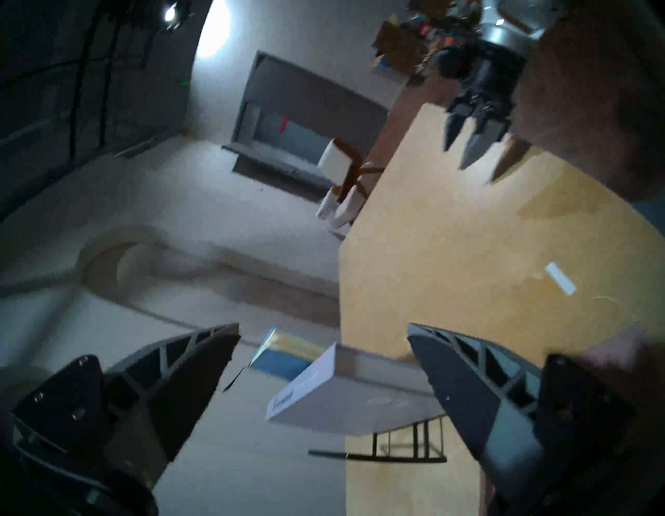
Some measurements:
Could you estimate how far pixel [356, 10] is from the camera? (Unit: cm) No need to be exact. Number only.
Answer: 288
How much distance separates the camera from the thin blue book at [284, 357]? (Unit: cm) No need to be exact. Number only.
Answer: 27
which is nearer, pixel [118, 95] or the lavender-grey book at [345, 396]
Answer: lavender-grey book at [345, 396]
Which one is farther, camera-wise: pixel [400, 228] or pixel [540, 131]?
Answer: pixel [540, 131]
